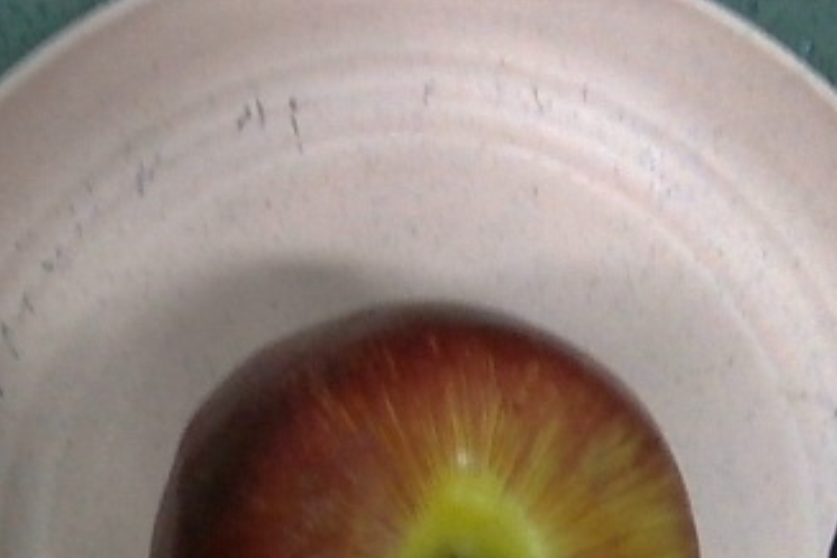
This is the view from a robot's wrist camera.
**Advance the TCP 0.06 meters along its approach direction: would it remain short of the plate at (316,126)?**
Yes

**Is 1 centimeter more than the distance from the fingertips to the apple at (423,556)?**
No

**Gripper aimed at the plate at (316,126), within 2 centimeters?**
Yes

